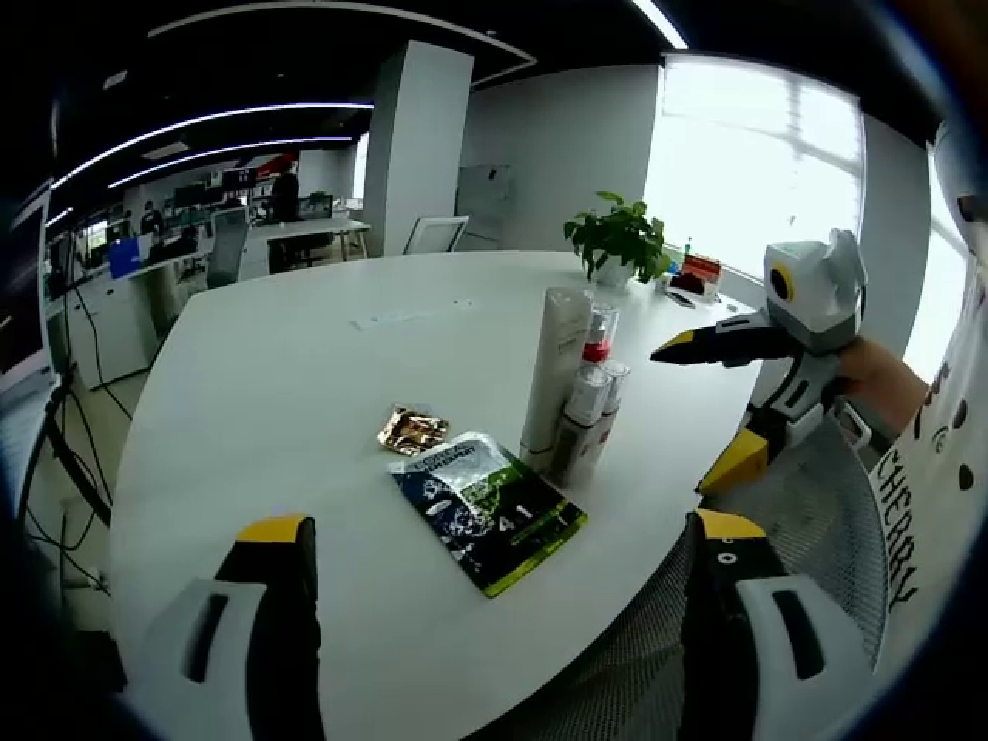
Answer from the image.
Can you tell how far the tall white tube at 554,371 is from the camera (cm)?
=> Roughly 25.3 cm
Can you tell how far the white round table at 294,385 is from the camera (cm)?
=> Roughly 38.5 cm
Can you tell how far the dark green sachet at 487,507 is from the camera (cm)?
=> Roughly 27.0 cm
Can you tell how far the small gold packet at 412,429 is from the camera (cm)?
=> Roughly 34.6 cm
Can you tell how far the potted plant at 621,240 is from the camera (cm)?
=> Roughly 96.1 cm
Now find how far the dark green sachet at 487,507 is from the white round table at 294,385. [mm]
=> Roughly 313 mm
